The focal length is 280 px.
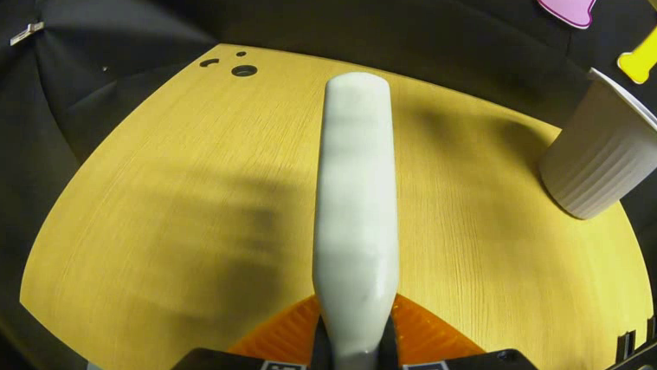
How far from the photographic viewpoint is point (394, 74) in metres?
0.56

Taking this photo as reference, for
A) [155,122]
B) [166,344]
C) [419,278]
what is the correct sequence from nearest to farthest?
[166,344] < [419,278] < [155,122]

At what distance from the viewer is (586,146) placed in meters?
0.27

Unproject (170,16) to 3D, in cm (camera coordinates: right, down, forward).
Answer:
(-39.3, -44.6, 46.6)

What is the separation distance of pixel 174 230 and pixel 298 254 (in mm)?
143

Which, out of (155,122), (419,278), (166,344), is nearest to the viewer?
(166,344)

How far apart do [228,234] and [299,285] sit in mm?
96

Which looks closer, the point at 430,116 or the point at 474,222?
the point at 474,222

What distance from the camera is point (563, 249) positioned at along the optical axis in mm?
290

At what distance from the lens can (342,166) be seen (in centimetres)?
11.9

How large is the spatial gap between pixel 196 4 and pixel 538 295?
2.863ft

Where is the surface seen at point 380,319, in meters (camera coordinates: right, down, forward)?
(0.020, 0.062, 0.099)

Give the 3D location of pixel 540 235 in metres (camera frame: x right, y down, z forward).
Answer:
(0.301, 0.088, 0.307)

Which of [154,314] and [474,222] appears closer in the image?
[154,314]

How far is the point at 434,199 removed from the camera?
1.112 ft

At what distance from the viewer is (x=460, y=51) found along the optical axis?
45.9 cm

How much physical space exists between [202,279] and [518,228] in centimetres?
39.7

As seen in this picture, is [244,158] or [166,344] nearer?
[166,344]

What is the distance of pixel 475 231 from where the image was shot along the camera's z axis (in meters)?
0.31

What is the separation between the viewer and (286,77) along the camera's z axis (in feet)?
1.62

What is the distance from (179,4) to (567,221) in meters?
0.94

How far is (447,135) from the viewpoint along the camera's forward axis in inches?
17.06

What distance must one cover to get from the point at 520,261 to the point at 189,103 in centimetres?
57.5
